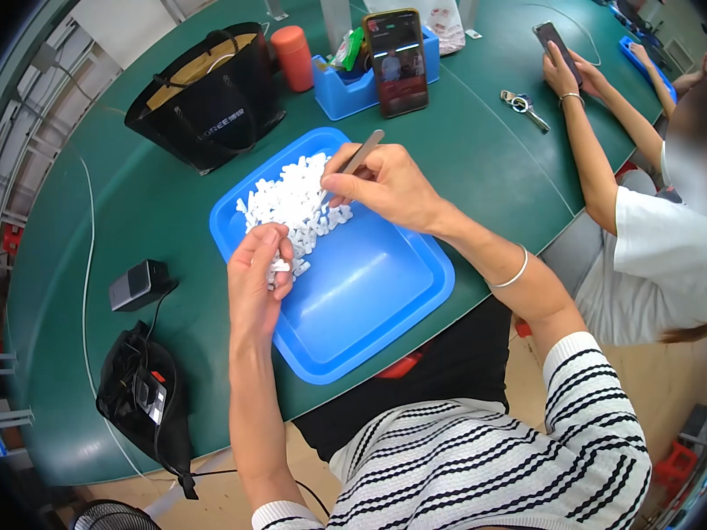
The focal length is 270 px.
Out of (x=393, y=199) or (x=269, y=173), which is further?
(x=269, y=173)

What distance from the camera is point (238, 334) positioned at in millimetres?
265

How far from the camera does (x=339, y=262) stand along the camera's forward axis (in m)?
0.347

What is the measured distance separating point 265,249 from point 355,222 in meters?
0.129

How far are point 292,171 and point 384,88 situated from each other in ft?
0.575

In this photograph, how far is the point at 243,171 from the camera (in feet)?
1.270

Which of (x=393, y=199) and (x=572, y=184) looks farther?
(x=572, y=184)

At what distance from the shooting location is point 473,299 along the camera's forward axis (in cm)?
31.9

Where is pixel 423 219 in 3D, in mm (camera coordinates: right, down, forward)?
(64, -41, 241)

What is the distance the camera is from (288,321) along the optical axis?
337mm

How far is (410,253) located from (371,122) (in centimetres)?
20.9

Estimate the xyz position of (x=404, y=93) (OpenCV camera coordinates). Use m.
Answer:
(0.071, -0.249, 0.331)

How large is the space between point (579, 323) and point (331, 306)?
0.324 m

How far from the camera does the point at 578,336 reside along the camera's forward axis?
0.730 ft

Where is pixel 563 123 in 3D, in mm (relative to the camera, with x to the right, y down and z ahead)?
(381, -259, 331)

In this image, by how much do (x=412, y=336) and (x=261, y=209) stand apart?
0.259 metres

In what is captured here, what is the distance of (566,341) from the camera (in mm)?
228

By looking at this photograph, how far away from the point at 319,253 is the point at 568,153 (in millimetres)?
450

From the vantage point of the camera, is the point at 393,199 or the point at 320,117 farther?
the point at 320,117

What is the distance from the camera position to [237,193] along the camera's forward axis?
344 mm

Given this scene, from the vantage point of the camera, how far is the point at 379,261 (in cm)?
35.2
